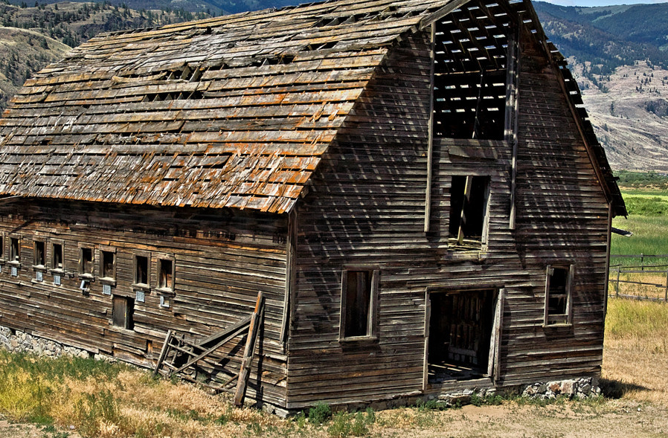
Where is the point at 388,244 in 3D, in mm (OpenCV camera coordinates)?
(1054, 483, 18661)

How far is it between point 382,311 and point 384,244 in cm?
130

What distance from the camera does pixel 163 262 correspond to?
20.4 metres

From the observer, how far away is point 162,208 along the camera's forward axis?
20.0m

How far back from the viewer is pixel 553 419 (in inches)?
767

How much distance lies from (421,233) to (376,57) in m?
3.57

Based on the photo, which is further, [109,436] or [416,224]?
[416,224]

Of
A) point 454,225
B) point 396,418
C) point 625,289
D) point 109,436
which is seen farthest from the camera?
point 625,289

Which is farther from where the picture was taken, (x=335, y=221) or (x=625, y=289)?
(x=625, y=289)

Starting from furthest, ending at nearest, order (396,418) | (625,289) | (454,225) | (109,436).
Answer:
(625,289), (454,225), (396,418), (109,436)

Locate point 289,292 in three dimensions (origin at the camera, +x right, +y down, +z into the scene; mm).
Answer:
(-801, 1323, 17433)

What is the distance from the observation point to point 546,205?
21159mm

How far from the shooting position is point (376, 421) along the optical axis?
17.9 meters

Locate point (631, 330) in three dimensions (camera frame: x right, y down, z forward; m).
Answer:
(9.77, 3.64, 31.96)

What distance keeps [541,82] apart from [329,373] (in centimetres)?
806

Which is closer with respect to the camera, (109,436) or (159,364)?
(109,436)

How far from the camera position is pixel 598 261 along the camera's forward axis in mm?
22153

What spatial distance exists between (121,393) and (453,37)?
9857mm

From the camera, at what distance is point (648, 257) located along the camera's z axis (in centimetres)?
5169

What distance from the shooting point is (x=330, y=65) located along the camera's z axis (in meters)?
19.1

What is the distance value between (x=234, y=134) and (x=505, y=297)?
6677 mm

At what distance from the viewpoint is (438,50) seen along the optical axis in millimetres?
21527

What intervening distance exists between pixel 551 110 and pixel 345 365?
7.49 m
